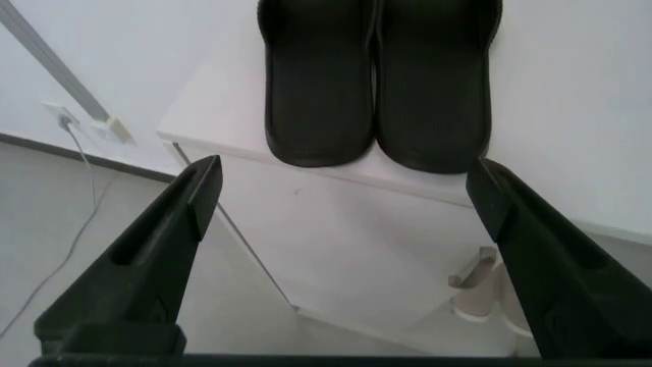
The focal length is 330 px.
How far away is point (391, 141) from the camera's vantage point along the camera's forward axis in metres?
0.22

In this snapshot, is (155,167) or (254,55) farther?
(155,167)

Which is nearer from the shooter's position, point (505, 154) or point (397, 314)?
point (505, 154)

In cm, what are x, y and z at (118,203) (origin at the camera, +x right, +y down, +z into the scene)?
(-69.1, 7.0, 112.5)

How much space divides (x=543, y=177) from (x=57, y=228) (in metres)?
1.36

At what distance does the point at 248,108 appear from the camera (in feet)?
0.84

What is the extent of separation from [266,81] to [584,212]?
0.23 metres

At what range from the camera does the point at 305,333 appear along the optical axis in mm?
922

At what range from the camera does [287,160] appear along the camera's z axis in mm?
225

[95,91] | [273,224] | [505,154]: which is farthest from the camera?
[95,91]

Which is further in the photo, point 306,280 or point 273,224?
point 306,280

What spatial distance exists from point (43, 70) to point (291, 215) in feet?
2.77

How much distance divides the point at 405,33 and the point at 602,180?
0.550 ft

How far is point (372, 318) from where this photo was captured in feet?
2.29

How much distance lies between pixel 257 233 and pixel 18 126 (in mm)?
1198

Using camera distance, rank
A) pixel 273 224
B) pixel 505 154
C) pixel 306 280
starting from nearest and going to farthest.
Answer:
pixel 505 154 → pixel 273 224 → pixel 306 280

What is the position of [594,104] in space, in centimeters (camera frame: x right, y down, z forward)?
(19.8, -5.7, 24.1)

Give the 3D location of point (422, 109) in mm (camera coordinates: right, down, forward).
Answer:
(66, -49, 223)

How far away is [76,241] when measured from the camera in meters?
1.08

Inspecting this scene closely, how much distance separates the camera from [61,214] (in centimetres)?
112.2

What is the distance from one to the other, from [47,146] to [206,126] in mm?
1288

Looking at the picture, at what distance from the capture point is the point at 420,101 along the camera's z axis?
0.23 m

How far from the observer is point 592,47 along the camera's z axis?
0.27 metres
